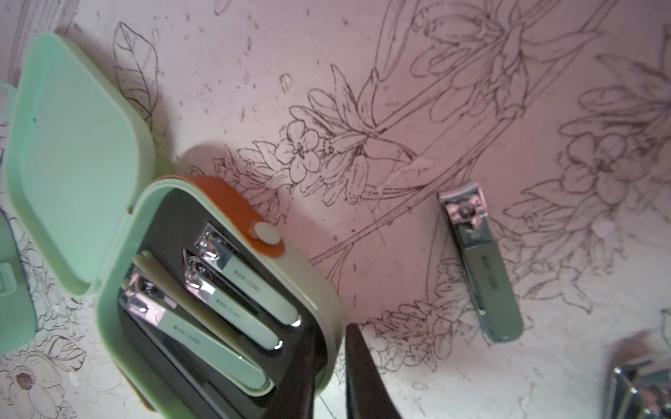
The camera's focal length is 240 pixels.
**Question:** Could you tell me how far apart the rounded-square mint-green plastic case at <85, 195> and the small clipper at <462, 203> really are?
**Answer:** 19.2 centimetres

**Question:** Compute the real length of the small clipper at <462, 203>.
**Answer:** 5.4 centimetres

